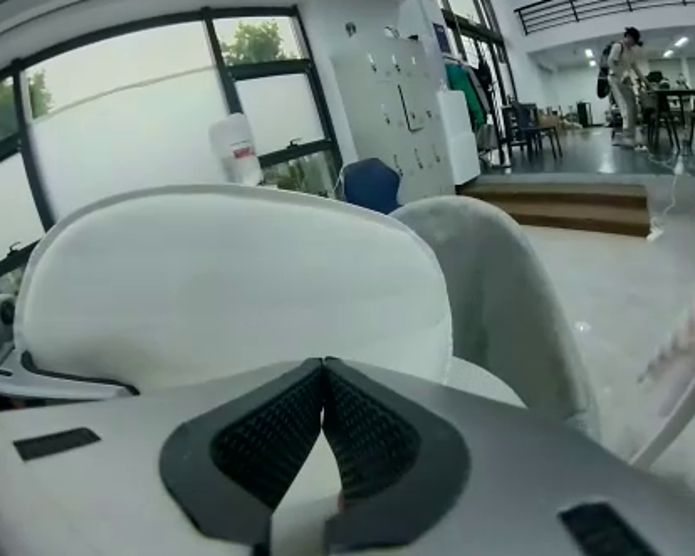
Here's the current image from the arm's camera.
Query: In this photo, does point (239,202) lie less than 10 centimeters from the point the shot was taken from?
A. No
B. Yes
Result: A
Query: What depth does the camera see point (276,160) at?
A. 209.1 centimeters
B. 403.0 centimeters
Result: A
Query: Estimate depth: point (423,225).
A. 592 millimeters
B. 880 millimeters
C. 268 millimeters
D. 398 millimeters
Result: D
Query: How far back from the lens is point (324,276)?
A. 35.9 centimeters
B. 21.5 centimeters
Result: B
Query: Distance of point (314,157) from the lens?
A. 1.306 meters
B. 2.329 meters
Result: B
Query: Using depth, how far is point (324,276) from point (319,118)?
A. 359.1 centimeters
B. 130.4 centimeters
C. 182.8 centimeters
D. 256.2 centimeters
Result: D
